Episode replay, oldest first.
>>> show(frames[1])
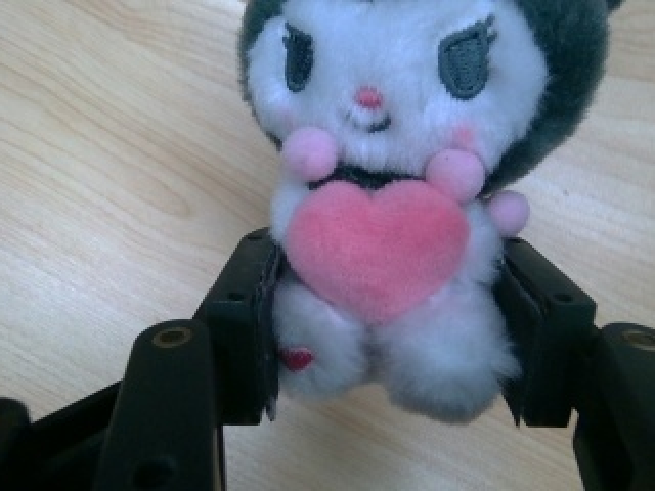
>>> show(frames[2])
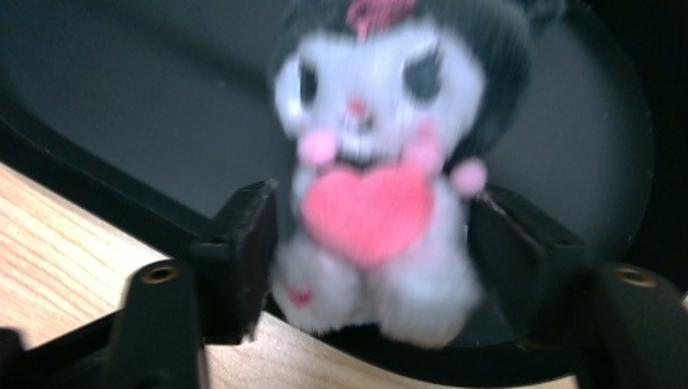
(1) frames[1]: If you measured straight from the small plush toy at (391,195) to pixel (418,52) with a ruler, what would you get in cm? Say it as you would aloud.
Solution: two centimetres
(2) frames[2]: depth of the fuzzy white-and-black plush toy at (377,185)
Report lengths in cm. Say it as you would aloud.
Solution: eight centimetres
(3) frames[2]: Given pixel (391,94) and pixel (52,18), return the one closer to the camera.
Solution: pixel (391,94)
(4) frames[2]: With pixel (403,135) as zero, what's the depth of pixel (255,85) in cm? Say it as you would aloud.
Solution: six centimetres
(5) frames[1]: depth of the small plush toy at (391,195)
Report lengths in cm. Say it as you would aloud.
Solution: seven centimetres
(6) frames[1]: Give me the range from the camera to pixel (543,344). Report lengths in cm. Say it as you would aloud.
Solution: seven centimetres
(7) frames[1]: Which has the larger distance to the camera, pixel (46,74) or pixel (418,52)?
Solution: pixel (46,74)
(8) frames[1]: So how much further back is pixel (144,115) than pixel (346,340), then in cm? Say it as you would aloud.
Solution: nine centimetres
